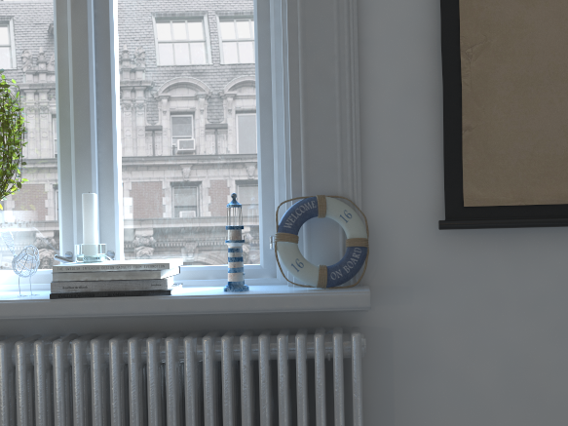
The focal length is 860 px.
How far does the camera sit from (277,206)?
87.9 inches

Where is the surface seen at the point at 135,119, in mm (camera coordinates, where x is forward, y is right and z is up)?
(2310, -386, 245)

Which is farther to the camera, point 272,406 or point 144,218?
point 144,218

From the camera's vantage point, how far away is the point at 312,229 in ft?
6.99

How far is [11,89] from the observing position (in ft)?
7.66

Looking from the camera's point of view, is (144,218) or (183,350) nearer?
(183,350)

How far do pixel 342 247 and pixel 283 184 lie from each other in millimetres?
239

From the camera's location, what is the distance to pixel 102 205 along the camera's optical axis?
7.52ft

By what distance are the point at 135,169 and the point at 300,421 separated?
796 millimetres

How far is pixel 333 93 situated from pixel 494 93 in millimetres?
394

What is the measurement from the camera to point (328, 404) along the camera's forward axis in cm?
214

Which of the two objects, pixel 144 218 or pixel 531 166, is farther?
pixel 144 218

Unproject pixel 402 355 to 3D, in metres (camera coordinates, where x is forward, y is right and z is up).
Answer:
(2.13, 0.30, -0.35)

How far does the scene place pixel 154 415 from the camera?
79.9 inches

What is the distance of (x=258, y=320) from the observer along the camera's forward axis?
7.08ft

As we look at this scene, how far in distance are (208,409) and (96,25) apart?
3.37 ft

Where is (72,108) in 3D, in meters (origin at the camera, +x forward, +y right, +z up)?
(2.27, -0.54, 0.27)

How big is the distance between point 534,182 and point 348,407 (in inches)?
28.5

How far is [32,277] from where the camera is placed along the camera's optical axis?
2.30 m

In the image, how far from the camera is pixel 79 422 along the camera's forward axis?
2043 millimetres

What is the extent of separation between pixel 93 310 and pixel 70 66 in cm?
67
